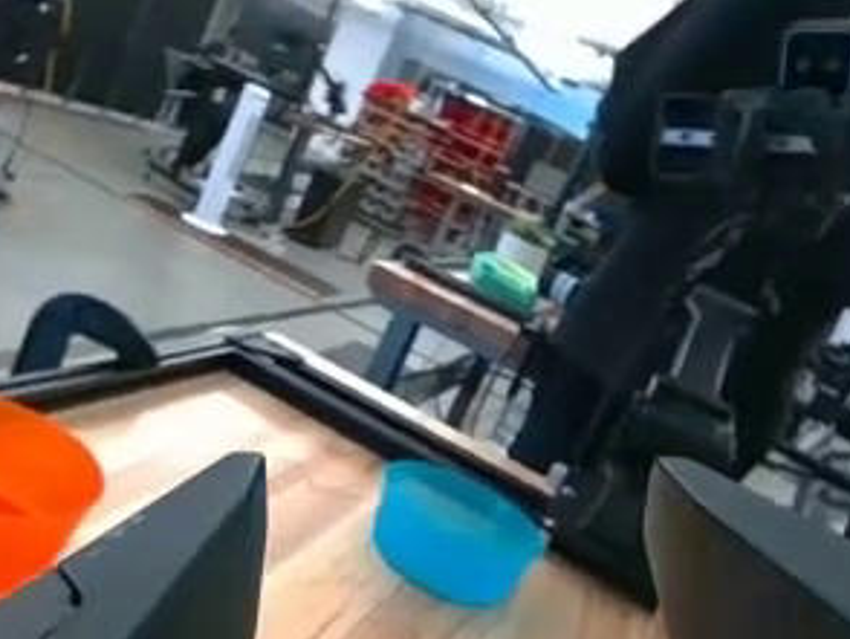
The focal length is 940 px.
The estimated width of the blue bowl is 10.6cm.
